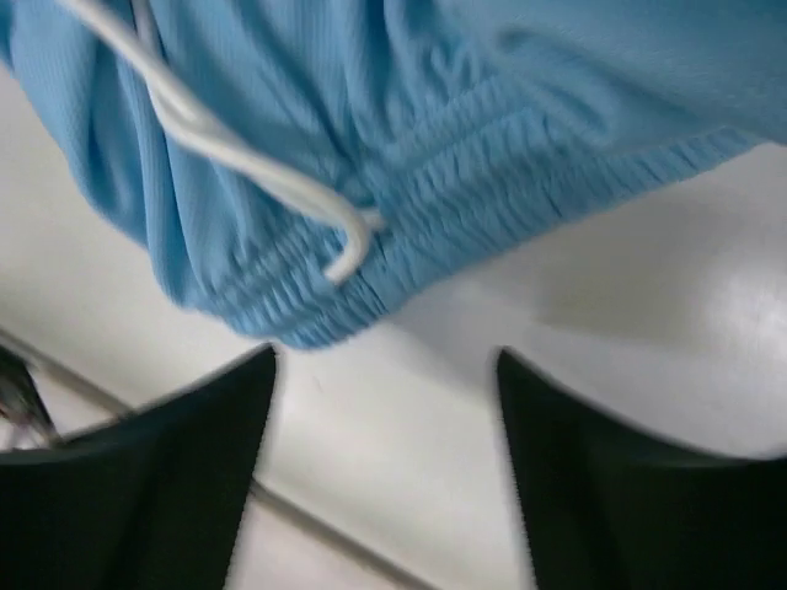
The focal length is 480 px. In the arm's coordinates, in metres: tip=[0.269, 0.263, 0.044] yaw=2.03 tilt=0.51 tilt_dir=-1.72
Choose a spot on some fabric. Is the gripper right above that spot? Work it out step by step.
Fabric: pixel (493, 122)
Spot straight below the gripper: (425, 300)
Error right in the image ≈ 0.025 m
Error up in the image ≈ 0.070 m
Image right, in the arm's axes = (cos(yaw), sin(yaw)) = (cos(2.03), sin(2.03)) = (-0.443, 0.896)
Image up, in the arm's axes = (-sin(yaw), cos(yaw)) = (-0.896, -0.443)
Move = error right × image right + error up × image up = 0.025 × (-0.443, 0.896) + 0.070 × (-0.896, -0.443) = (-0.074, -0.009) m
New position = tip + move = (0.269, 0.263) + (-0.074, -0.009) = (0.195, 0.254) m
Length of the move = √((-0.074)² + (-0.009)²) = 0.075 m
Lined up (within 0.02 m)? 0.075 ≥ 0.02, so no
